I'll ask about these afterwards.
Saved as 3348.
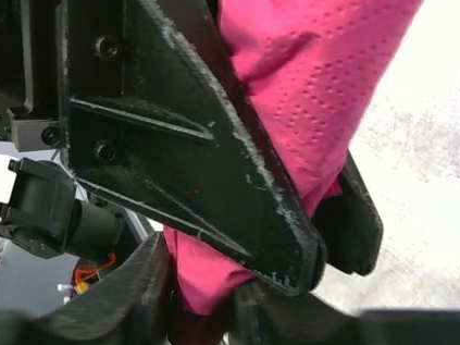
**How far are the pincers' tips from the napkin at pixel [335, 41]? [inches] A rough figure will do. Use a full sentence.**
From the fingertips, the distance to the napkin at pixel [335, 41] comes to 4 inches.

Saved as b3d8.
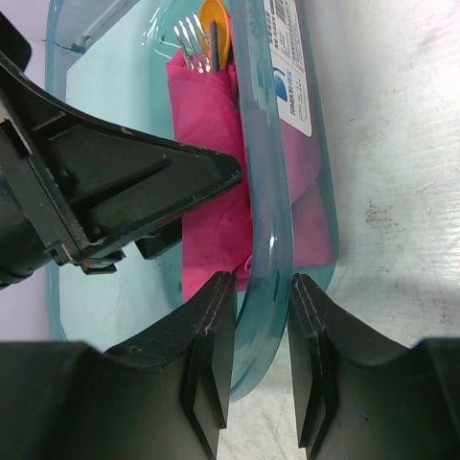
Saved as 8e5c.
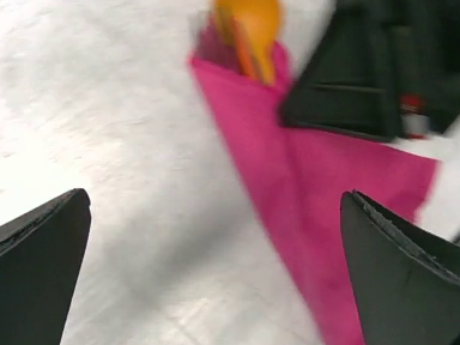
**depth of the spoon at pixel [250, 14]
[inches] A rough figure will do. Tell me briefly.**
The spoon at pixel [250, 14] sits 11 inches from the camera.

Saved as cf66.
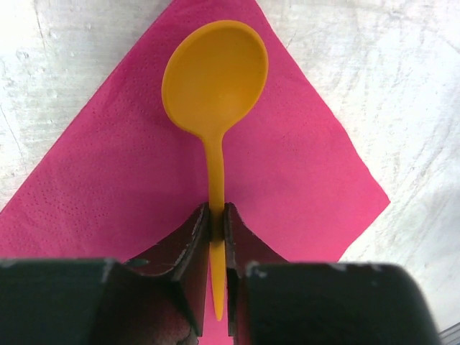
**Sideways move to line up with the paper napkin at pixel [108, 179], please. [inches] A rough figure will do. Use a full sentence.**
Compared with the fingertips, the paper napkin at pixel [108, 179] sits off to the side by 2 inches left.

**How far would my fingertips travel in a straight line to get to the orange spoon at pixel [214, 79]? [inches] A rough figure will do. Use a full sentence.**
Distance from the claw tips to the orange spoon at pixel [214, 79] is estimated at 3 inches.

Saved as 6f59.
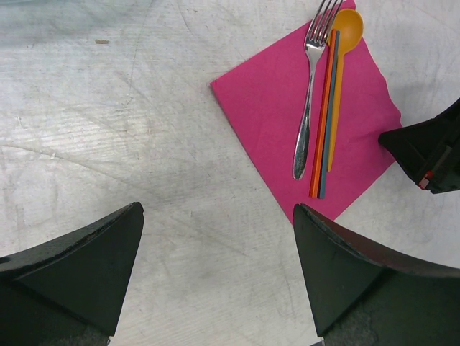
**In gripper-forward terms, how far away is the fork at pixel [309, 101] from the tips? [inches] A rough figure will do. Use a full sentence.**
The fork at pixel [309, 101] lies ahead of the gripper tips, along the gripper axis, by 7 inches.

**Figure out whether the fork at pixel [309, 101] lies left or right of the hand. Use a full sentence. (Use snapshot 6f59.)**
The lateral correction needed for the fork at pixel [309, 101] is to the right.

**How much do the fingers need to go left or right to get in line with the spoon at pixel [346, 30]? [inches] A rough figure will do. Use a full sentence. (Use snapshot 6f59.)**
Taken left-right from the claw, the spoon at pixel [346, 30] is located 5 inches right.

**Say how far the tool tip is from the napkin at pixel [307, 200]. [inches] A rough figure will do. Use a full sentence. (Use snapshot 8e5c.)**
The gap from the gripper tips to the napkin at pixel [307, 200] is around 5 inches.

